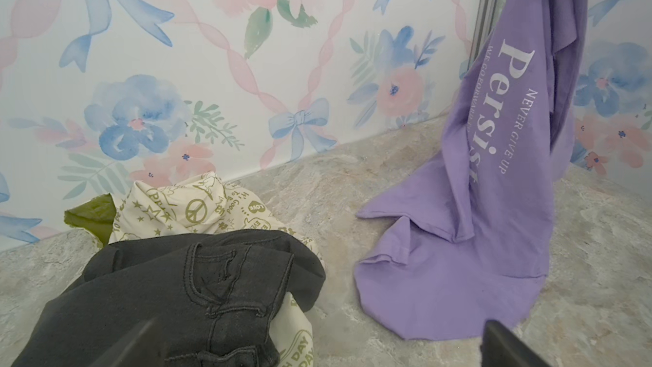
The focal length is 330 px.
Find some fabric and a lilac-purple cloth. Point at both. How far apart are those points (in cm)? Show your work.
Fabric: at (91, 217), depth: about 44.7 cm
Lilac-purple cloth: at (455, 269), depth: about 44.7 cm
Difference in the image plane: about 50.2 cm
Depth difference = 44.7 - 44.7 = 0.0 cm
Total distance = sqrt(difference in the image plane^2 + depth difference^2) = sqrt(50.2^2 + 0.0^2) = 50.2 cm
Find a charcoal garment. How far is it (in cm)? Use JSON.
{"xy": [211, 283], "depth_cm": 34.6}
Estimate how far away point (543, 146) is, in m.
0.381
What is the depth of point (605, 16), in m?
0.614
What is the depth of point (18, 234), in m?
0.539
